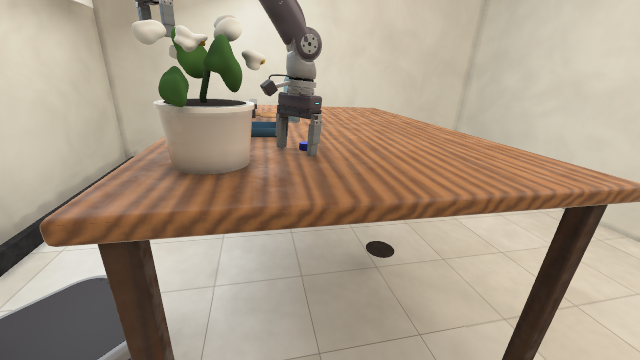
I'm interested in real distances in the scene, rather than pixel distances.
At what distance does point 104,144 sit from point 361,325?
2.50 m

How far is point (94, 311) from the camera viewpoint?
779mm

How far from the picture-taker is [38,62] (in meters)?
1.61

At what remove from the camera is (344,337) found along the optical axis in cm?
101.3

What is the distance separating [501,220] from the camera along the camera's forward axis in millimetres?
1962

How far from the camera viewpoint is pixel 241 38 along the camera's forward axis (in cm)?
248.6

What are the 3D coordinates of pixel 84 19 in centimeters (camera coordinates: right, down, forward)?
(-181.8, -123.9, 206.5)

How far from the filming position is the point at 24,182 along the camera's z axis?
1.48 metres

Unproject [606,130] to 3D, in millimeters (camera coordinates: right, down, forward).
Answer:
(2051, -354, 1915)

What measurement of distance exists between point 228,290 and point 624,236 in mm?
2575

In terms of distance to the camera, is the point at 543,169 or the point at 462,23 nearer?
the point at 543,169

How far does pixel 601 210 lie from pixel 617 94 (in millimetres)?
2017

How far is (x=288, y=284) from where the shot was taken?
49.45 inches

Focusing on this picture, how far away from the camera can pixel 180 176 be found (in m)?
0.47

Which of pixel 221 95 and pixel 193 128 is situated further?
pixel 221 95

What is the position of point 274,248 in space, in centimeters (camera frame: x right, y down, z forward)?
(-25.7, 38.7, 151.1)

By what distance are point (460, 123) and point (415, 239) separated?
87.95 inches

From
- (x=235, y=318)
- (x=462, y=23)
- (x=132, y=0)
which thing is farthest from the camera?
(x=462, y=23)

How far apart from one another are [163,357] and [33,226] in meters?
1.57

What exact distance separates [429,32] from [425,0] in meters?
0.30

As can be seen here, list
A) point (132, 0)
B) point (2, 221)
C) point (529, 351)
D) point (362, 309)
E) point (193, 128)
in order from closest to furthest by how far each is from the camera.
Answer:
point (193, 128) < point (529, 351) < point (362, 309) < point (2, 221) < point (132, 0)

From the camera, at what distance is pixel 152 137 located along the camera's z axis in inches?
103.10

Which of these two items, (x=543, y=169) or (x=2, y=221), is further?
(x=2, y=221)
